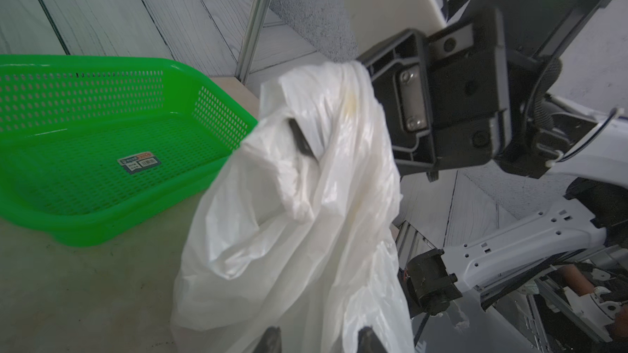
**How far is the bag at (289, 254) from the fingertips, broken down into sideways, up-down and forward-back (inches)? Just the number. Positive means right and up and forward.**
[0, 1, 1]

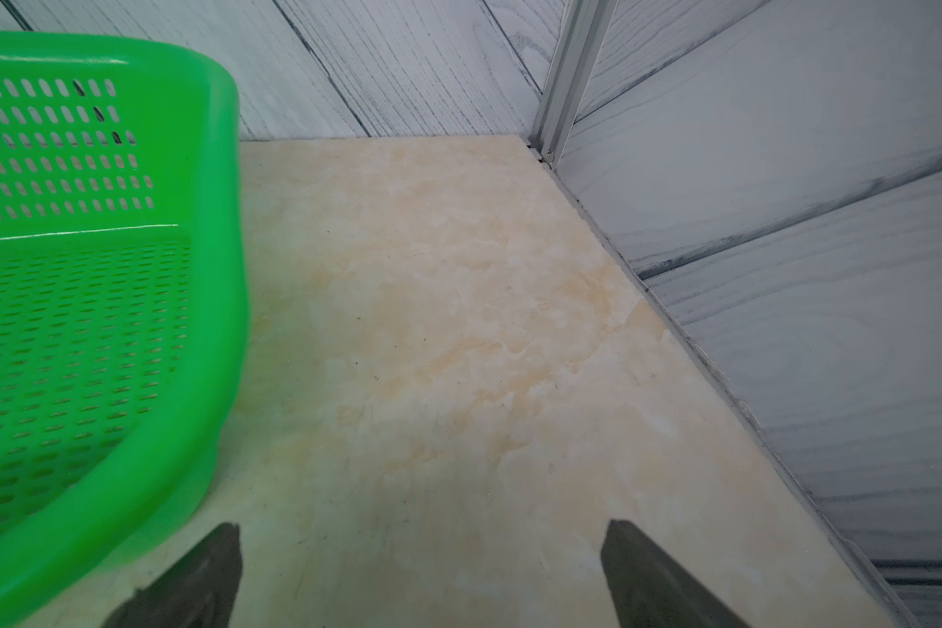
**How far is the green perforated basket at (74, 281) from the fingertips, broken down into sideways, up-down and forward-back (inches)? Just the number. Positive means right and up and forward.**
[-8, 0, 5]

